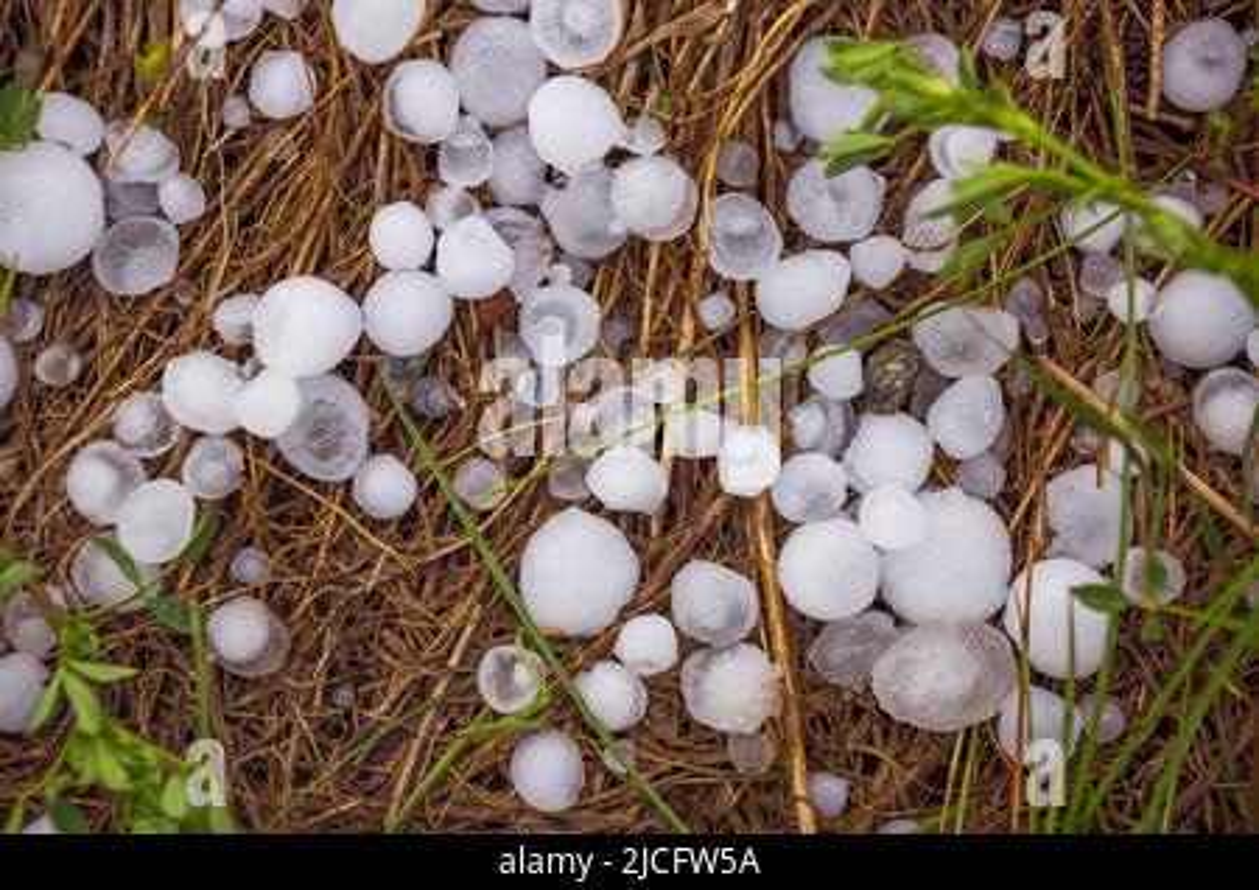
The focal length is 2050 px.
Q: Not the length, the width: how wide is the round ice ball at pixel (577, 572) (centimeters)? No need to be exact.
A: 2 centimeters
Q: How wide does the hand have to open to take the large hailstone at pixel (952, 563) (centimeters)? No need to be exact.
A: 2 centimeters
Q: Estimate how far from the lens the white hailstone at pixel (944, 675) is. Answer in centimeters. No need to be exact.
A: 33 centimeters
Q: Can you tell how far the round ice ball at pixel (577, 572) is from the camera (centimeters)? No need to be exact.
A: 34 centimeters
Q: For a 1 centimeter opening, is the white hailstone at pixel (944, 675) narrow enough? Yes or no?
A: no
